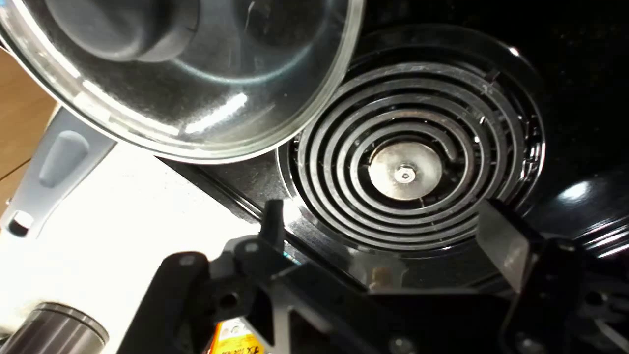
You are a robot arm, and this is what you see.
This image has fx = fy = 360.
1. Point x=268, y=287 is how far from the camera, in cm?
9.8
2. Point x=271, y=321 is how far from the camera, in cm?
10.3
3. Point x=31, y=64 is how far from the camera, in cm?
20.2
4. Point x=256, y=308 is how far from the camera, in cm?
11.7
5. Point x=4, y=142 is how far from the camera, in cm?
104.5
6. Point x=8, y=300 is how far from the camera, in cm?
71.1
